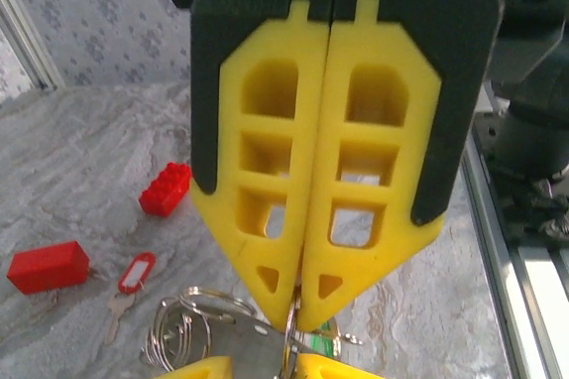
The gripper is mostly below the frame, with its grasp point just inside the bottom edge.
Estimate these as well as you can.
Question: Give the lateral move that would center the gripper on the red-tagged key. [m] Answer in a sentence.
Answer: The sideways correction needed to align the end effector with the red-tagged key is 0.115 metres to the left.

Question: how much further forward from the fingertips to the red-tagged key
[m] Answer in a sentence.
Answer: Moving straight along its axis, the tool tip reaches the level of the red-tagged key after 0.229 metres.

